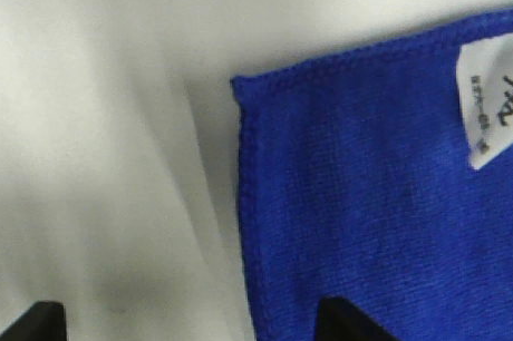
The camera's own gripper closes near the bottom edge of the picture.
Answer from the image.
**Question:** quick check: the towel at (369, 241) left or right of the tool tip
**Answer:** right

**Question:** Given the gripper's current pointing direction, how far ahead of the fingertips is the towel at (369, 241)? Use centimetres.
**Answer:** 2.7 centimetres

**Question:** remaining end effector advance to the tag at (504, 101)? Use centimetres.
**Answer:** 2.4 centimetres

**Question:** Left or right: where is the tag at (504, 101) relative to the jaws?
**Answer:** right

